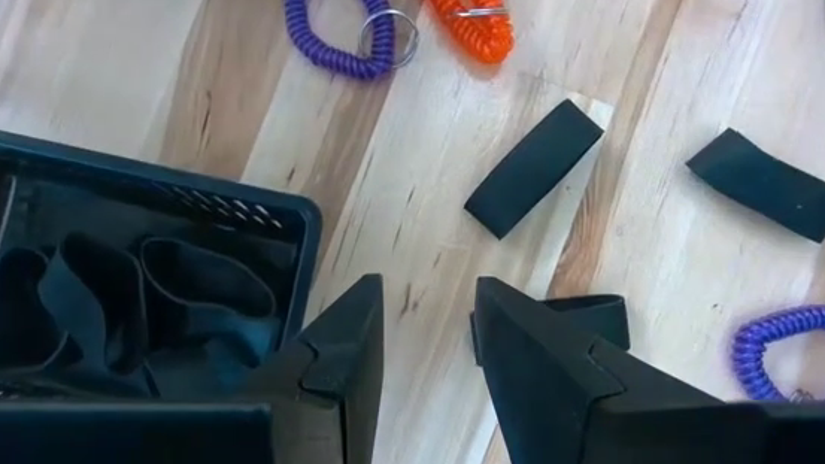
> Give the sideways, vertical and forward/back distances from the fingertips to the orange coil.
Right by 29 millimeters, up by 59 millimeters and forward by 102 millimeters
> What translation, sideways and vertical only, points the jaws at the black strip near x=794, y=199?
Right by 138 millimeters and up by 3 millimeters
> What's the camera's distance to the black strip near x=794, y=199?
172 millimeters
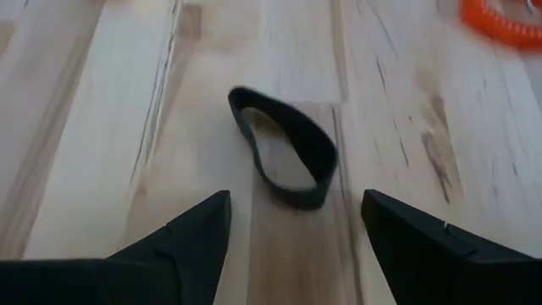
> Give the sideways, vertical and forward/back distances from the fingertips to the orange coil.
Right by 108 millimeters, up by 63 millimeters and forward by 50 millimeters
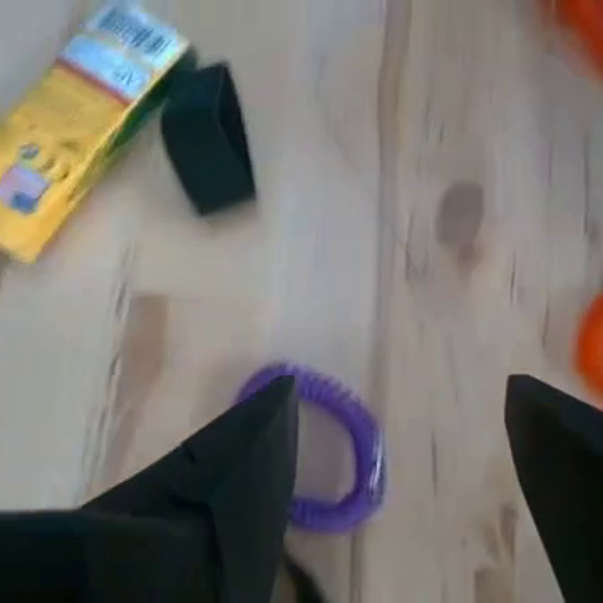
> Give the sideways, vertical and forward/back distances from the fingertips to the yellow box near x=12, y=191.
Left by 120 millimeters, up by 28 millimeters and forward by 74 millimeters
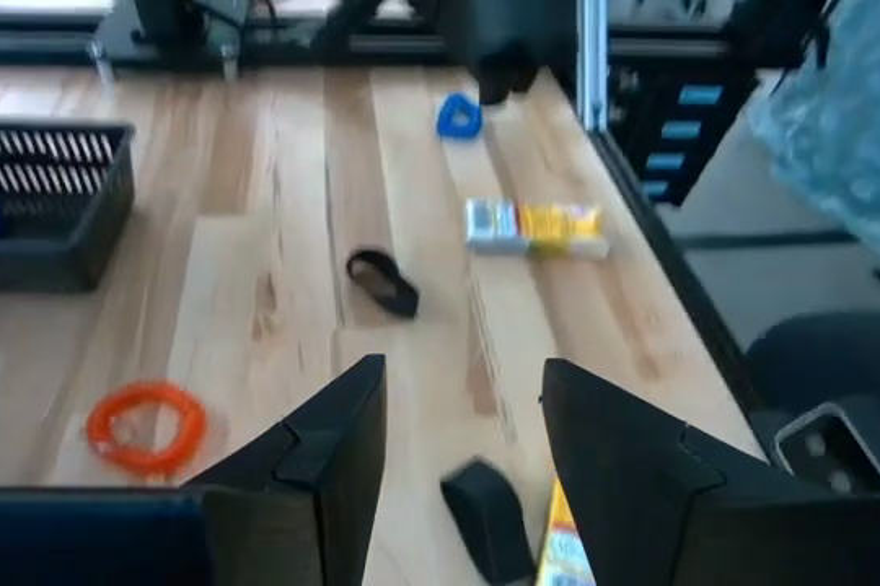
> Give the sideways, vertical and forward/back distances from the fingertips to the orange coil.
Left by 138 millimeters, down by 103 millimeters and forward by 109 millimeters
